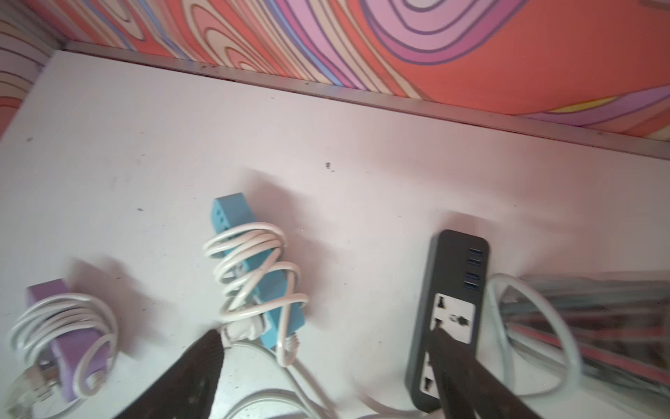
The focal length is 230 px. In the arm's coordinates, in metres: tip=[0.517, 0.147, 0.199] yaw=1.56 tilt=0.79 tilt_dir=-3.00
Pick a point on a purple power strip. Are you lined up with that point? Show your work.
Purple power strip: pixel (71, 345)
Going straight down, the gripper lands at: (347, 309)
Offset right in the picture ≈ -0.290 m
Offset up in the picture ≈ -0.036 m
Picture right, in the arm's axes = (cos(yaw), sin(yaw)) = (cos(1.56), sin(1.56)) = (0.011, 1.000)
Picture up, in the arm's axes = (-sin(yaw), cos(yaw)) = (-1.000, 0.011)
Move = offset right · picture right + offset up · picture up = -0.290 · (0.011, 1.000) + (-0.036) · (-1.000, 0.011) = (0.033, -0.290) m
New position = tip + move = (0.517, 0.147) + (0.033, -0.290) = (0.550, -0.143) m
Distance to move = √(0.033² + (-0.290)²) = 0.292 m
Lined up (within 0.02 m)? 0.292 ≥ 0.02, so no
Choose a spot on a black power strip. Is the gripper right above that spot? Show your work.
Black power strip: pixel (452, 293)
Going straight down, the gripper lands at: (347, 309)
Offset right in the picture ≈ 0.106 m
Offset up in the picture ≈ 0.019 m
Picture right, in the arm's axes = (cos(yaw), sin(yaw)) = (cos(1.56), sin(1.56)) = (0.011, 1.000)
Picture up, in the arm's axes = (-sin(yaw), cos(yaw)) = (-1.000, 0.011)
Move = offset right · picture right + offset up · picture up = 0.106 · (0.011, 1.000) + 0.019 · (-1.000, 0.011) = (-0.018, 0.106) m
New position = tip + move = (0.517, 0.147) + (-0.018, 0.106) = (0.499, 0.253) m
Distance to move = √((-0.018)² + 0.106²) = 0.108 m
Lined up (within 0.02 m)? 0.108 ≥ 0.02, so no
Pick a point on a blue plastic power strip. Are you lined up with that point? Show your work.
Blue plastic power strip: pixel (231, 211)
Going straight down, the gripper lands at: (347, 309)
Offset right in the picture ≈ -0.124 m
Offset up in the picture ≈ 0.096 m
Picture right, in the arm's axes = (cos(yaw), sin(yaw)) = (cos(1.56), sin(1.56)) = (0.011, 1.000)
Picture up, in the arm's axes = (-sin(yaw), cos(yaw)) = (-1.000, 0.011)
Move = offset right · picture right + offset up · picture up = -0.124 · (0.011, 1.000) + 0.096 · (-1.000, 0.011) = (-0.097, -0.123) m
New position = tip + move = (0.517, 0.147) + (-0.097, -0.123) = (0.420, 0.024) m
Distance to move = √((-0.097)² + (-0.123)²) = 0.157 m
Lined up (within 0.02 m)? 0.157 ≥ 0.02, so no
